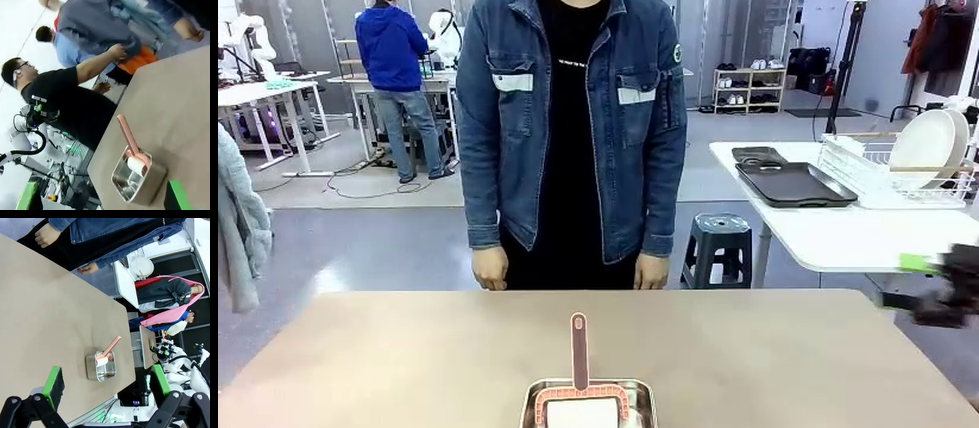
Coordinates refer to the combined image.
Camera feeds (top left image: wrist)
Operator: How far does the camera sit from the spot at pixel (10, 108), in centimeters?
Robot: 431.3 cm.
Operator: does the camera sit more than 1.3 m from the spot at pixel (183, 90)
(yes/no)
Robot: No.
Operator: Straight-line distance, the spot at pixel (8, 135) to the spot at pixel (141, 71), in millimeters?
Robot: 733 mm.
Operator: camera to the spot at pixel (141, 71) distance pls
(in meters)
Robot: 1.071 m.
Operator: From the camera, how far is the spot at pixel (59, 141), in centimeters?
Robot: 289.3 cm.
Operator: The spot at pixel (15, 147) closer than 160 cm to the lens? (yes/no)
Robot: Yes.
